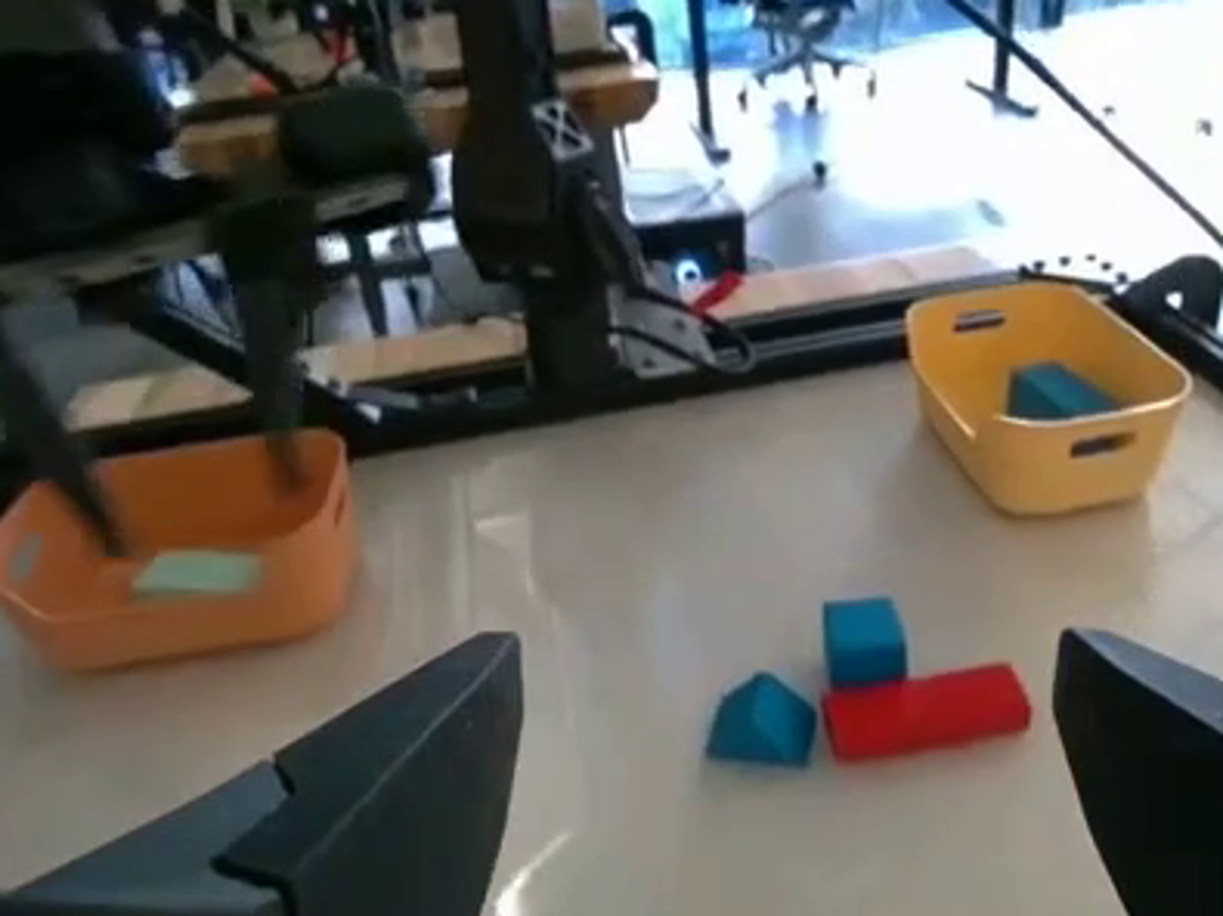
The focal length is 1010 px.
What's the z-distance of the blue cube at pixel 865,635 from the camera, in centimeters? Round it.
39 cm.
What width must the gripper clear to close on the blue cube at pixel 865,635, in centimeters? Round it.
3 cm.
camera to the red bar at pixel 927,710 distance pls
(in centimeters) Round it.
38 cm.
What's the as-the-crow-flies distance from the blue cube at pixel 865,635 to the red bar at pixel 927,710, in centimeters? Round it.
4 cm.
